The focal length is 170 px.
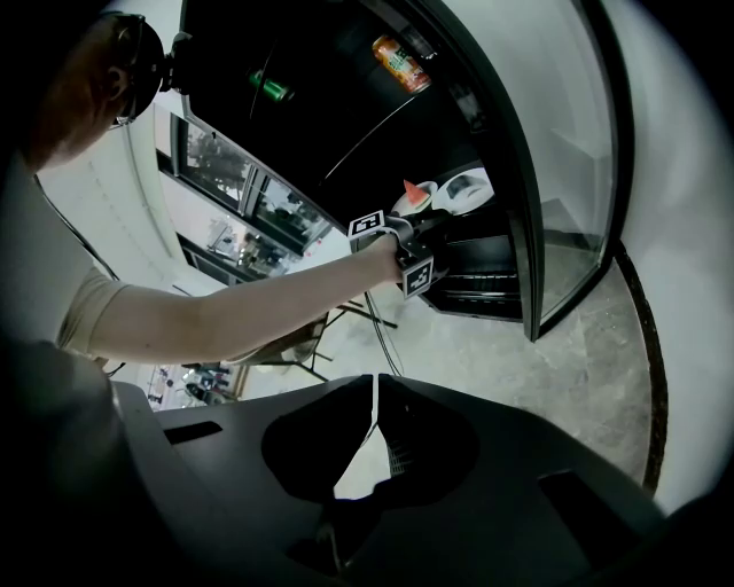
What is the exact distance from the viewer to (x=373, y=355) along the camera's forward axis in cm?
92.4

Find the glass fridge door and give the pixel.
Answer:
(568, 194)

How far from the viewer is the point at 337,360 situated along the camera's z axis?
111.7cm

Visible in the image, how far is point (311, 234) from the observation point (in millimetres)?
1550

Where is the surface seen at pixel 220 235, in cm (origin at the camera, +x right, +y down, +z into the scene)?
(-193.4, -71.4, 168.1)

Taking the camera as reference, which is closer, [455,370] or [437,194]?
[437,194]

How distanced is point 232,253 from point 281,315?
108.97 inches

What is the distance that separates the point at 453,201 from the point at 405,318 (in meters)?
0.654

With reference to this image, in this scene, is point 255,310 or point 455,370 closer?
point 255,310

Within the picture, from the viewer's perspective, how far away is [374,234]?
0.264m

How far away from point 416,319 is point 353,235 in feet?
2.135

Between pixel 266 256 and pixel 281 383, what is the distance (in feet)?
5.073

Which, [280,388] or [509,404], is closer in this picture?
[509,404]

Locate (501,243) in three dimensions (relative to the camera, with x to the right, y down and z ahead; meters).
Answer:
(0.379, -0.149, 0.447)

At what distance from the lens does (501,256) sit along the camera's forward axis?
1.623 ft

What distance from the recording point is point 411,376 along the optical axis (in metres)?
0.716

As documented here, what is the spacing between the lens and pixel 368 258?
0.242 m

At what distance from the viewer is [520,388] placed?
16.33 inches
